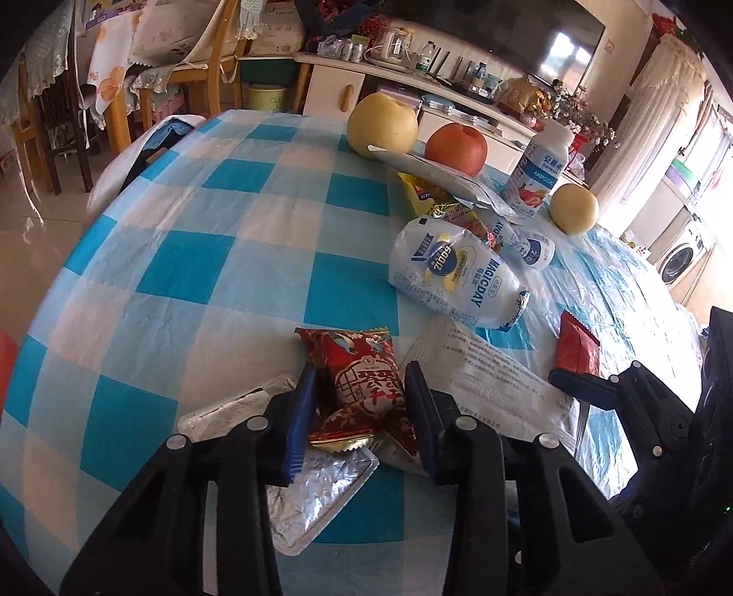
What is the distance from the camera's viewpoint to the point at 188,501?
4.7 cm

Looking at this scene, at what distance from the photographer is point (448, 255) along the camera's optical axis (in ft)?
0.55

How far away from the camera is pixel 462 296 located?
0.17m

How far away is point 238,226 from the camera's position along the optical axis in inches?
7.14

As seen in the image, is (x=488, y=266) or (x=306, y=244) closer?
(x=488, y=266)

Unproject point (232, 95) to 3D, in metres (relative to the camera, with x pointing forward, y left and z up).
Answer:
(1.115, 0.714, 1.121)

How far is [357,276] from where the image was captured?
180 millimetres

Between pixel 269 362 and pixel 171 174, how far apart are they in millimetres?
211

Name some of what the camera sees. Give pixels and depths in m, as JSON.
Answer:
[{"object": "blue checked tablecloth", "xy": [219, 257], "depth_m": 0.161}, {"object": "silver foil packet", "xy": [311, 495], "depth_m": 0.092}, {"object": "red patterned snack wrapper", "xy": [361, 366], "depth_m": 0.115}]

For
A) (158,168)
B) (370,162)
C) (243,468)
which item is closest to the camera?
(243,468)

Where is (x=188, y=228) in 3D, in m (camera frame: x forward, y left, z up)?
(0.169, 0.124, 0.051)

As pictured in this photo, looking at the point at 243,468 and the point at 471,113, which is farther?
the point at 471,113

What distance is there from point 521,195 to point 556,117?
154.7 centimetres

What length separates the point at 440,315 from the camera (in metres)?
0.18

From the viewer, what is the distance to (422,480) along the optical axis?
114 millimetres

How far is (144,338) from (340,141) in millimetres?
297

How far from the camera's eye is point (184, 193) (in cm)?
18.9

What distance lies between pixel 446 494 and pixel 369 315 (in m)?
0.11
